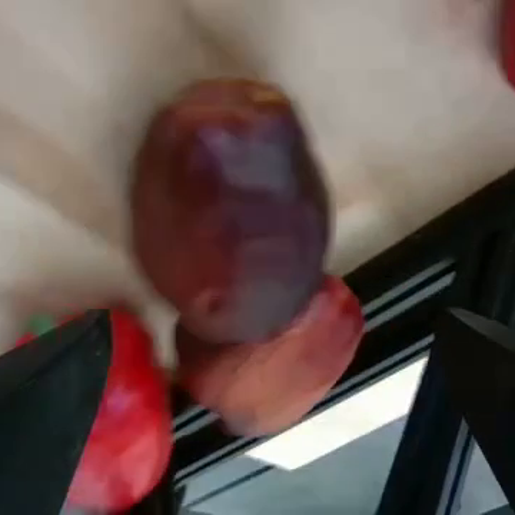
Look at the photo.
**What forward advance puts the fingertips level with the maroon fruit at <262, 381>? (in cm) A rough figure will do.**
5 centimeters.

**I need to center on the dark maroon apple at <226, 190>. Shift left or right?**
Left.

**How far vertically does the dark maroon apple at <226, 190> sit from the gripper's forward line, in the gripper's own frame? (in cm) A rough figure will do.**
Up 3 centimeters.

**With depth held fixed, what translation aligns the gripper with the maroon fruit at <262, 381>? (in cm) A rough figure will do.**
Left 0 centimeters, then down 5 centimeters.

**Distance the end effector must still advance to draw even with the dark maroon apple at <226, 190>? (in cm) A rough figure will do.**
2 centimeters.

